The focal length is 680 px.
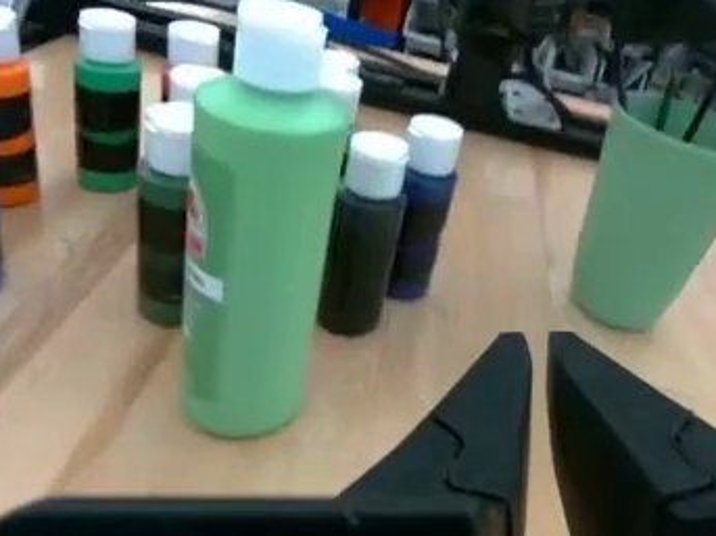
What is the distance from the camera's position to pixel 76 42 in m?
0.607

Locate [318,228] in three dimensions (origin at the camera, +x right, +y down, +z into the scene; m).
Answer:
(-0.013, -0.014, 0.239)

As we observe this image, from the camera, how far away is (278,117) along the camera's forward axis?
21.1cm

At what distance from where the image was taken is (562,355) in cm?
9.1

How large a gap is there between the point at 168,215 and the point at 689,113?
28.7 centimetres

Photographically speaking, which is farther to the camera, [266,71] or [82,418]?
[82,418]

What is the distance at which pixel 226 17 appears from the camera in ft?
2.288

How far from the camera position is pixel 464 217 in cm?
46.5

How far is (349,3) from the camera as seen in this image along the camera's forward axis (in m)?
2.487

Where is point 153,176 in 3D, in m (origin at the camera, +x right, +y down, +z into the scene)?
(-0.082, -0.038, 0.293)

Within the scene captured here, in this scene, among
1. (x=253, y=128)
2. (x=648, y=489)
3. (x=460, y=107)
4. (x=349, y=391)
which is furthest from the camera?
(x=460, y=107)

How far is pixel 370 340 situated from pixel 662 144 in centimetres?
18.0

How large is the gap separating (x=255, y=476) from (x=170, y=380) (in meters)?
0.062

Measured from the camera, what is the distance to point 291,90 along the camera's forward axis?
0.213 metres

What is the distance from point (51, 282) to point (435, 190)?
188 millimetres

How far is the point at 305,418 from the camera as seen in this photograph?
29.6 cm

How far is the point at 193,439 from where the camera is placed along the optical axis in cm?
28.0

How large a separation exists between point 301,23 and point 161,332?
17.4cm

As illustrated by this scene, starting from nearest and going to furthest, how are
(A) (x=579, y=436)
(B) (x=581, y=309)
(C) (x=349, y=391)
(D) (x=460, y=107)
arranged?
(A) (x=579, y=436), (C) (x=349, y=391), (B) (x=581, y=309), (D) (x=460, y=107)

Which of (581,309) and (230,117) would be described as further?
(581,309)

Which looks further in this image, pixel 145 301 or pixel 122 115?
pixel 122 115

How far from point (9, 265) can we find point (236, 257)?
17.1 cm

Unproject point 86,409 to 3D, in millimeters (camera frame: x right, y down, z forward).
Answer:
(-104, 55, 285)
